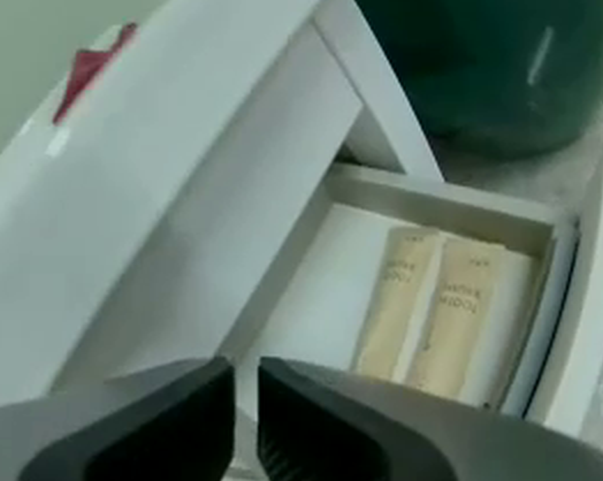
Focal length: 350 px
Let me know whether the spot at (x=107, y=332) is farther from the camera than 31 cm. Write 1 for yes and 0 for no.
0
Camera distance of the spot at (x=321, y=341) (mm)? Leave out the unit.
310
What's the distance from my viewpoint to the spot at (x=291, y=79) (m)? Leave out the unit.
0.198
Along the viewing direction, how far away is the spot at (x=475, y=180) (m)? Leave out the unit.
0.890
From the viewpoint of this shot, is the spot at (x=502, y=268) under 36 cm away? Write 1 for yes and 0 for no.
1
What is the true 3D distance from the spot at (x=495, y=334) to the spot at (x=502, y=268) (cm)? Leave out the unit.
5.6
